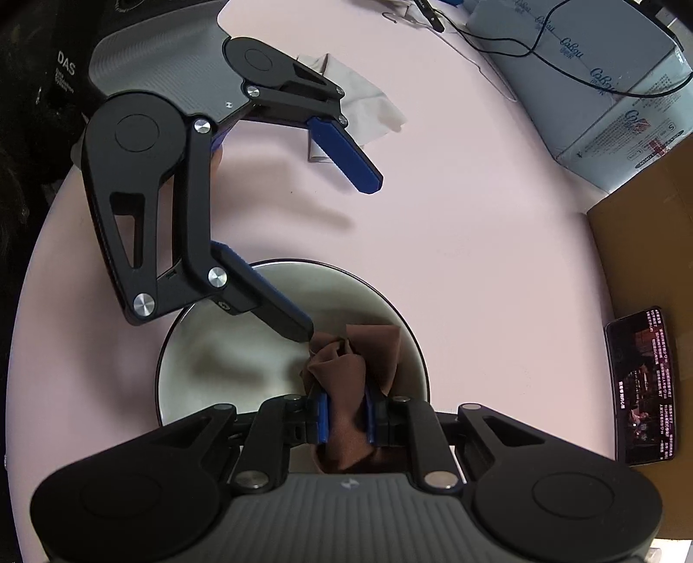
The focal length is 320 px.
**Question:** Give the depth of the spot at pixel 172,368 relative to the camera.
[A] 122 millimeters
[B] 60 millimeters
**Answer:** [A] 122 millimeters

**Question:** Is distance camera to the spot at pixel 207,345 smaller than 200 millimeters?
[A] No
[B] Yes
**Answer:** [B] Yes

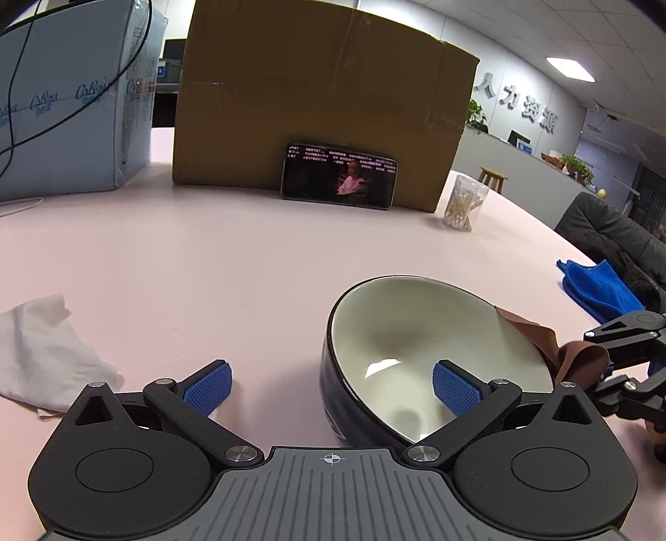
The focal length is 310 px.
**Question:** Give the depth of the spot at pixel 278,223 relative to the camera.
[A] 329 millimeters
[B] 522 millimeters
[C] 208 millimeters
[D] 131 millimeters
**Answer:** [A] 329 millimeters

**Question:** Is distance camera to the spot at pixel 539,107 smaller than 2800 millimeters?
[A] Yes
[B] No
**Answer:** [B] No

